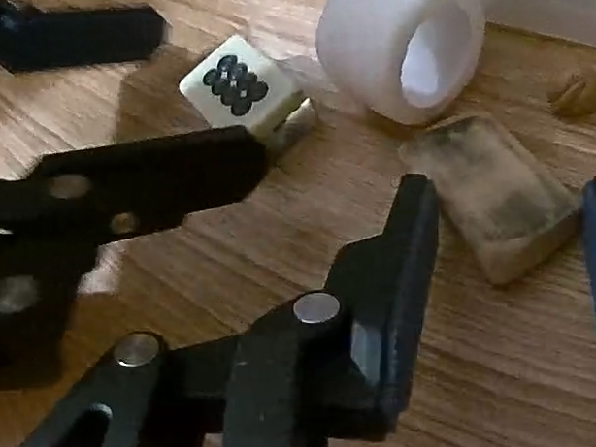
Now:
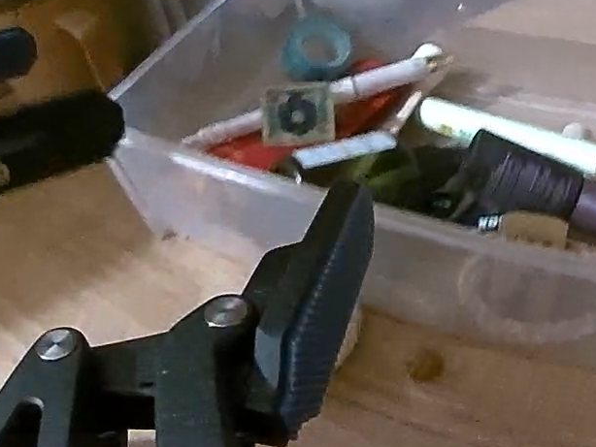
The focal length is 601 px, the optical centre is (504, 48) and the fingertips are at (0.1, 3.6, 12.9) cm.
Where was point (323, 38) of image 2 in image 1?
out of view
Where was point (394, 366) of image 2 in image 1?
[534, 101]
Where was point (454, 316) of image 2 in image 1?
out of view
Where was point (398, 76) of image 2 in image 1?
out of view
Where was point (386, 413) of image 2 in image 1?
[526, 169]
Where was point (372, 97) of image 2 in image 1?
out of view
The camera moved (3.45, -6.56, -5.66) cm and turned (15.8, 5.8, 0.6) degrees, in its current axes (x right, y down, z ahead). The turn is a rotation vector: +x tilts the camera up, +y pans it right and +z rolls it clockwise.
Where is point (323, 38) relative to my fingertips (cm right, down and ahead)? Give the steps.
Same point in image 1: out of view, so can't triangulate
Depth by eye ≈ 34.1 cm
Right of the camera ≈ -10.6 cm
Down from the camera ≈ -0.6 cm
From the fingertips = (right, down, depth) − fingertips = (-10.6, -0.6, 34.1) − (0.1, 3.6, 12.9) = (-10.7, -4.2, 21.2) cm
Between the fingers? no
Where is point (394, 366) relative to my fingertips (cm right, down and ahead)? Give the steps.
Same point in image 1: (534, 101)
Lens distortion: too large to triangulate
Depth by eye ≈ 20.4 cm
Right of the camera ≈ -4.2 cm
Down from the camera ≈ 12.2 cm
From the fingertips = (right, down, depth) − fingertips = (-4.2, 12.2, 20.4) − (0.1, 3.6, 12.9) = (-4.3, 8.6, 7.5) cm
Between the fingers? no
